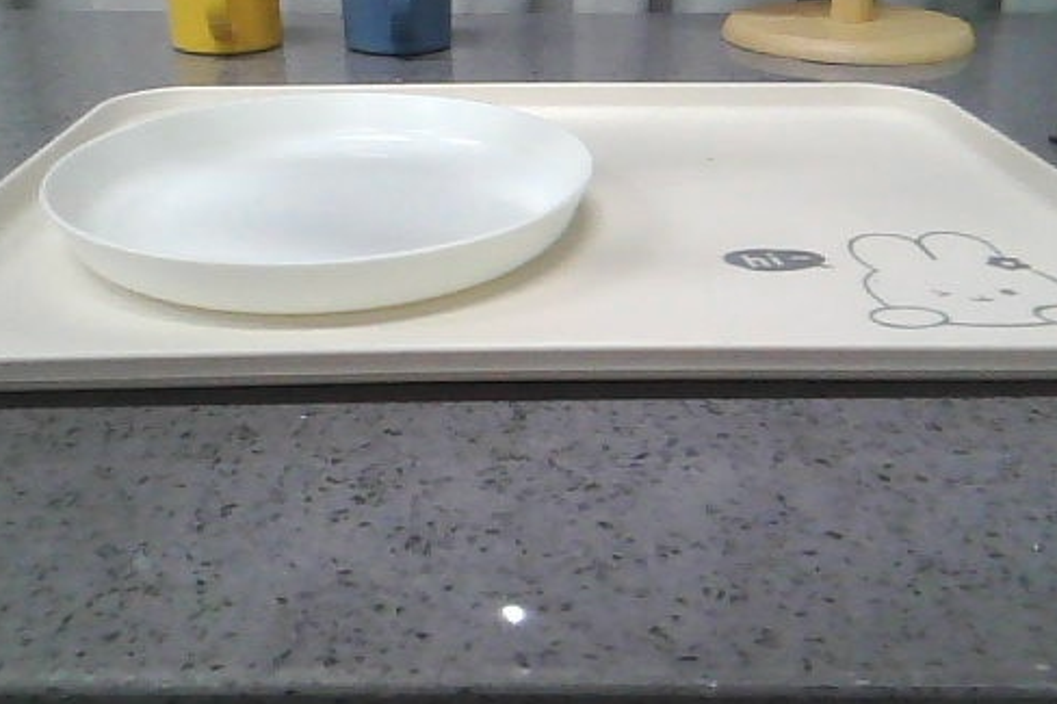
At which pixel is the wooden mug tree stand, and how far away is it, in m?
(852, 29), 0.662 m
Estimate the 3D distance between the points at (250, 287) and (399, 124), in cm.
17.9
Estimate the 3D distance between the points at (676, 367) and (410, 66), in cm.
41.7
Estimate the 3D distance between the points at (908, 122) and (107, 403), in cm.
37.7
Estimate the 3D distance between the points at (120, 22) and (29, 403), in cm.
58.1
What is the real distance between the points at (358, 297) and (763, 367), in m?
0.111
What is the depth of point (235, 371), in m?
0.260
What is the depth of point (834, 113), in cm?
50.1
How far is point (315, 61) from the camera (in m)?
0.782
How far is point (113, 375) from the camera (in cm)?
26.0
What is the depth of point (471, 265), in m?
0.306
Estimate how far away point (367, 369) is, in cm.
26.1
